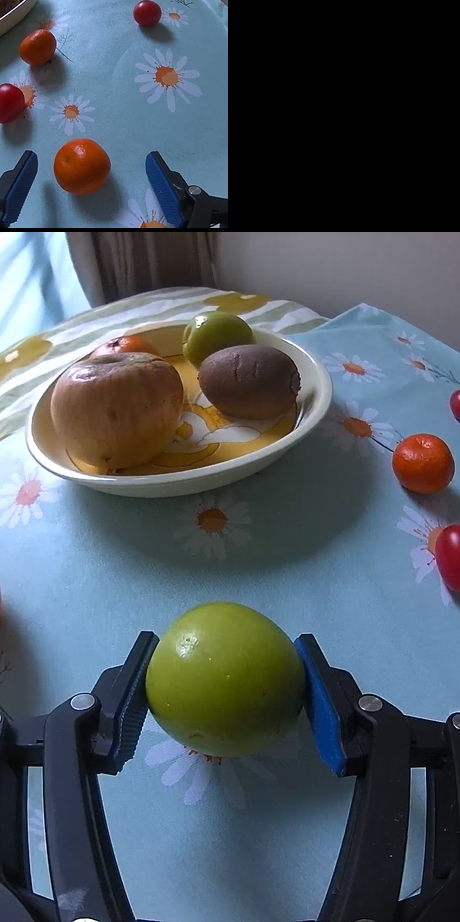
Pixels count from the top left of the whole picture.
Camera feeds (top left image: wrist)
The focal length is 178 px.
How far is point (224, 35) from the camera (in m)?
0.160
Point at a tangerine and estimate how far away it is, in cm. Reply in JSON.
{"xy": [82, 166], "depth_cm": 9.6}
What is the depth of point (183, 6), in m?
0.193
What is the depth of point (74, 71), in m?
0.165
